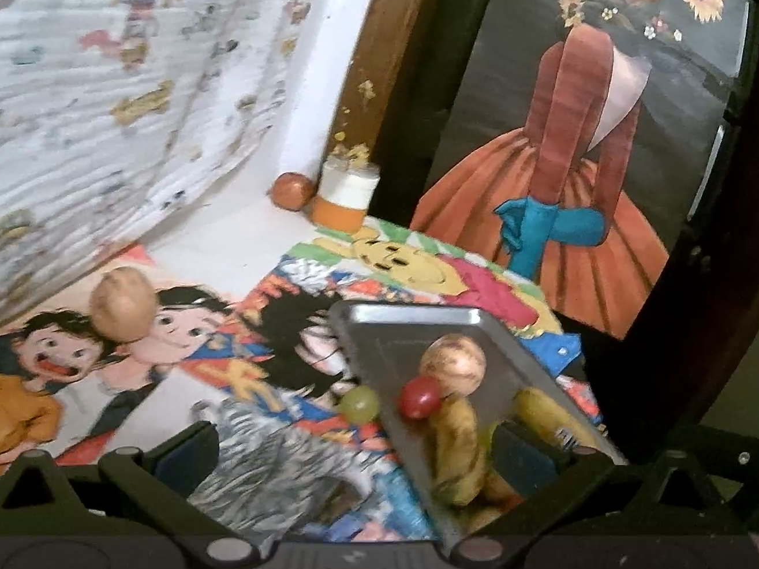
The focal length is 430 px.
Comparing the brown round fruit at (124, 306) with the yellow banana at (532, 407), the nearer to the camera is the brown round fruit.
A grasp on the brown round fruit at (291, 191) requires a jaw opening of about 62 millimeters.
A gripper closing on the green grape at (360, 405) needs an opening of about 26 millimeters.
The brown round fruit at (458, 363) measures 50 millimeters across.
